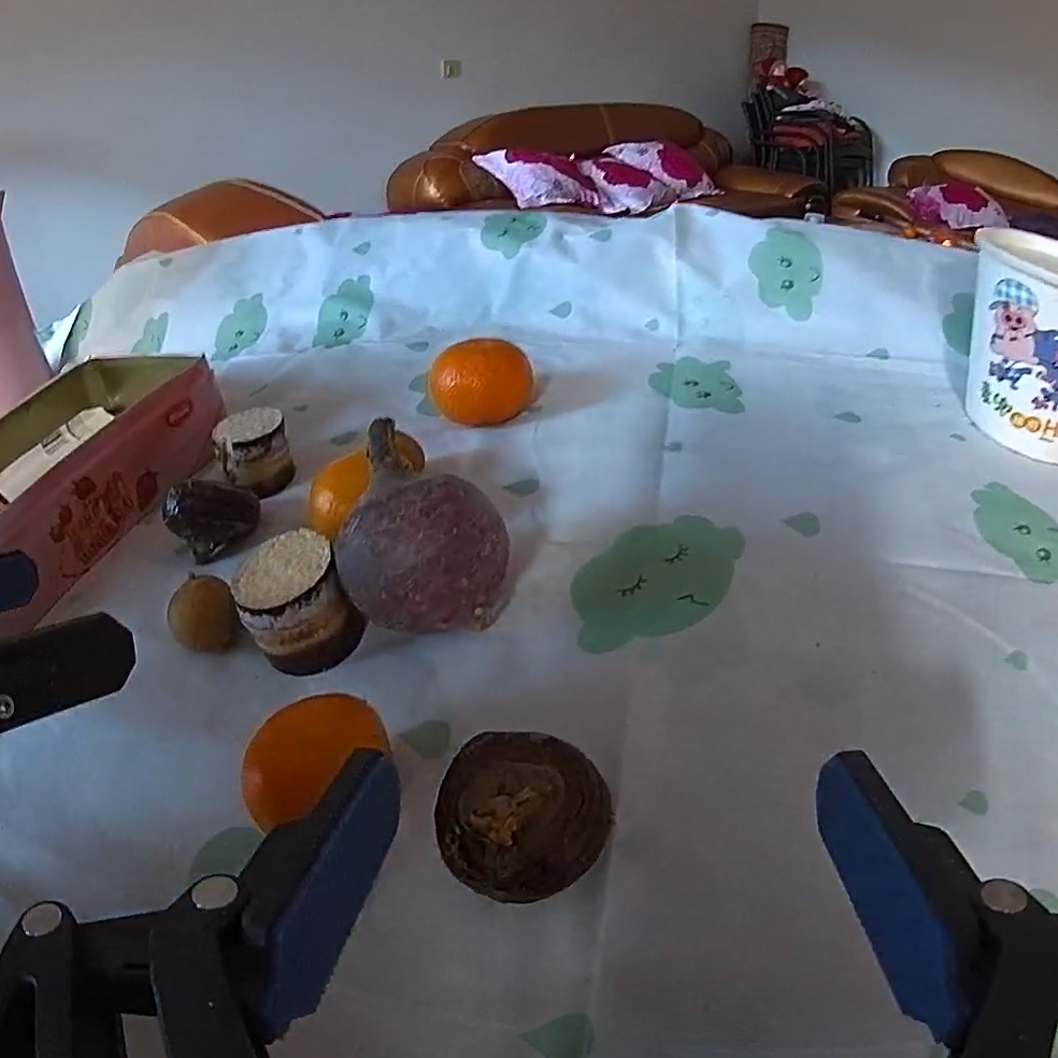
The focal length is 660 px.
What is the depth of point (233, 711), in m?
0.168
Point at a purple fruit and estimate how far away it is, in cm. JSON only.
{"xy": [425, 551], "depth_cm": 16.2}
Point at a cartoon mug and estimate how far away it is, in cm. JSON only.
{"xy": [1054, 346], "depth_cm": 22.5}
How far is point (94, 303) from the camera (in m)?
0.407
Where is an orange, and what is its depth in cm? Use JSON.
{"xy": [306, 757], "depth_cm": 12.8}
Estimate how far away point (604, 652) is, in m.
0.184
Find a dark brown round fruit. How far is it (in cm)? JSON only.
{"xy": [524, 830], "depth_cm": 12.3}
